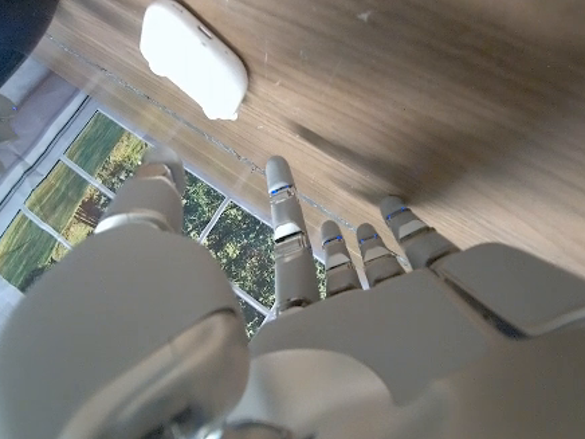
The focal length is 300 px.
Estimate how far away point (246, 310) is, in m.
0.573
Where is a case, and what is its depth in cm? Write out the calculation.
Location: (193, 58)
Opposite edges: (175, 82), (215, 35)
Span in pixels = √((215 − 175)² + (82 − 35)²) = 62 px
Real span ≈ 3.5 cm
Distance from the camera = focal length × real span ÷ span in pixels = 300 × 3.5 ÷ 62 = 16.9 cm
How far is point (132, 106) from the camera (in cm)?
49.4
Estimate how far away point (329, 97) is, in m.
0.146
